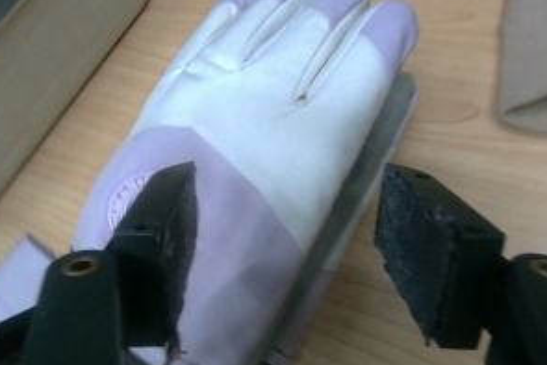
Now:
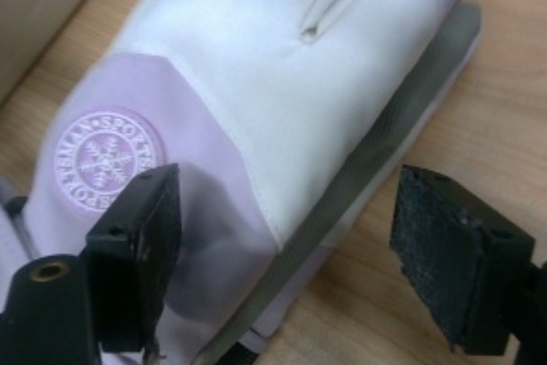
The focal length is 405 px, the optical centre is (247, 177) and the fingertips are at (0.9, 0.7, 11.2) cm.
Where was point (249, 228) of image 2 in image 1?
[276, 244]
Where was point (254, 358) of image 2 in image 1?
out of view
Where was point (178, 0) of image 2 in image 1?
[193, 85]
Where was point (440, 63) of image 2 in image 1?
[391, 119]
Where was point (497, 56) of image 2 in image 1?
[431, 109]
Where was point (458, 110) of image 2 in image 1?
[410, 152]
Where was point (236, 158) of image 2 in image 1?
[257, 196]
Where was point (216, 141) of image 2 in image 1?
[238, 186]
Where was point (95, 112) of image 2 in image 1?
[139, 173]
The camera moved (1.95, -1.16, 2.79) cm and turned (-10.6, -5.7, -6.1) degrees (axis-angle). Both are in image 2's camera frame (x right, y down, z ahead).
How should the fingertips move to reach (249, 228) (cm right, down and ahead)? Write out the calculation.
Match in image 1: (276, 244)
Lens distortion: small
With the camera's turn undone = (276, 244) rotated by (10.6, 5.7, 6.1) degrees = (313, 174)
Parallax in x = 313 - 249 = 64 px
Pixels from centre = 313 - 247 = 66 px
Depth = (focal length * move right - pixels from centre * move ahead) / parallax = (405 * 1.95 - 66 * 2.79) / 64 = (789.75 - 184.14) / 64 = 605.61 / 64 = 9.5 cm
Right of the camera = (x - centre x) * depth / focal length = (249 - 247) * 9.5 / 405 = 0.0 cm
Down from the camera = (y - centre y) * depth / focal length = (228 - 177) * 9.5 / 405 = 1.2 cm
From the fingertips = (right, down, depth) - fingertips = (0.0, 1.2, 9.5) - (0.9, 0.7, 11.2) = (-0.9, 0.5, -1.7) cm
Between the fingers? yes
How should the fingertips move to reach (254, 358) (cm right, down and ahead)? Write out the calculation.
Match in image 1: out of view, so can't triangulate
Depth by eye ≈ 13.7 cm
Right of the camera = (x - centre x) * depth / focal length = (254 - 247) * 13.7 / 405 = 0.2 cm
Down from the camera = (y - centre y) * depth / focal length = (358 - 177) * 13.7 / 405 = 6.1 cm
From the fingertips = (right, down, depth) - fingertips = (0.2, 6.1, 13.7) - (0.9, 0.7, 11.2) = (-0.7, 5.4, 2.5) cm
Between the fingers? no
